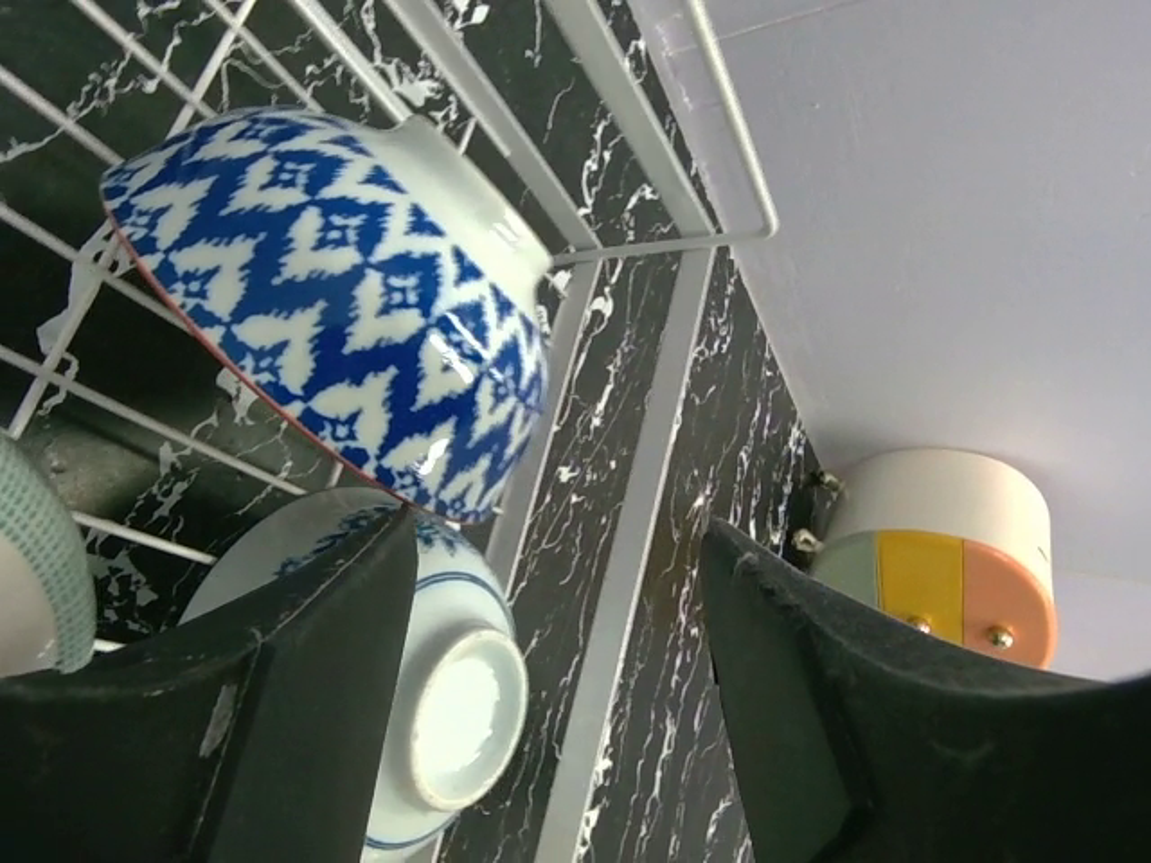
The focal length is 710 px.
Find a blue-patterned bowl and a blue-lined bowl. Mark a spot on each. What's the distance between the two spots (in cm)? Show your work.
Blue-patterned bowl: at (337, 256), depth: about 13.1 cm
Blue-lined bowl: at (461, 684), depth: about 19.0 cm
Offset across the image: about 10.2 cm
Depth offset = 19.0 - 13.1 = 5.9 cm
Distance = sqrt(offset across the image^2 + depth offset^2) = sqrt(10.2^2 + 5.9^2) = 11.8 cm
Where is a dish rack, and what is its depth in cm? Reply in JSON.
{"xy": [98, 261], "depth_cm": 20.2}
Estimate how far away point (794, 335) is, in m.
0.70
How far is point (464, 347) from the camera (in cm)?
14.5
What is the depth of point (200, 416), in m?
0.23
